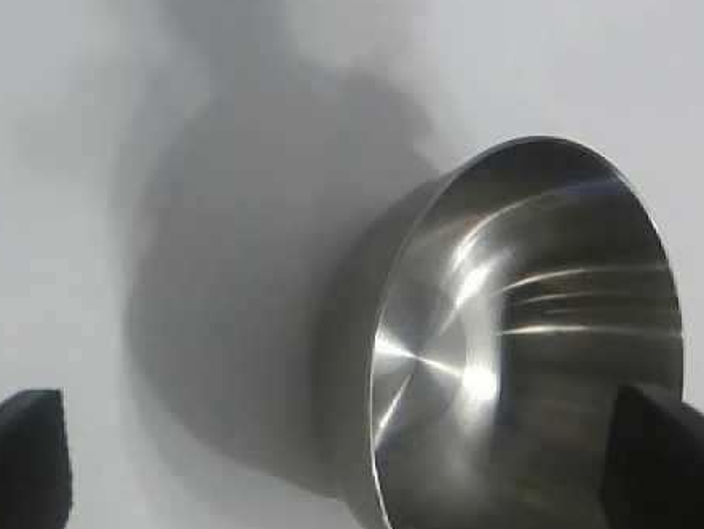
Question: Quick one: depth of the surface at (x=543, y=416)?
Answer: roughly 37.9 cm

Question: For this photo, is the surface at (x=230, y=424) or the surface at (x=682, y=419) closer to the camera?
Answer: the surface at (x=682, y=419)

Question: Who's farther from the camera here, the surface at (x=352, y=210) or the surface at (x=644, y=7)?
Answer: the surface at (x=644, y=7)

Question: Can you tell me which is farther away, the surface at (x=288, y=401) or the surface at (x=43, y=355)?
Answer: the surface at (x=288, y=401)

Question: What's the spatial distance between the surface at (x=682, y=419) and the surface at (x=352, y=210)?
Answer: roughly 26.8 cm

